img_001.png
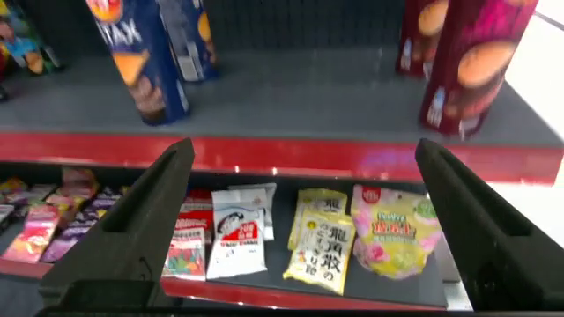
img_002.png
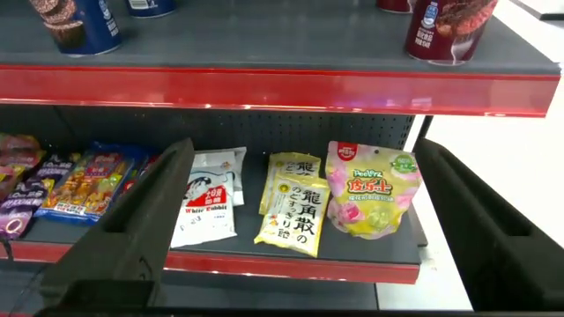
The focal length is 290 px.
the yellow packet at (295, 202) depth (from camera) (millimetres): 664
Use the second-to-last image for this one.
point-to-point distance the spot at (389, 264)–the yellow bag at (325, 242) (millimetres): 146
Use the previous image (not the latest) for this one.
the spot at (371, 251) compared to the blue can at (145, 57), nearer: blue can at (145, 57)
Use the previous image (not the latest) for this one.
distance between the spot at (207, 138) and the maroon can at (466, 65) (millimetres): 279
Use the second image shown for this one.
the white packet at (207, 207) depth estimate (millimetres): 642
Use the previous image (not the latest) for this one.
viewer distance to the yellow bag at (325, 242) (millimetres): 691
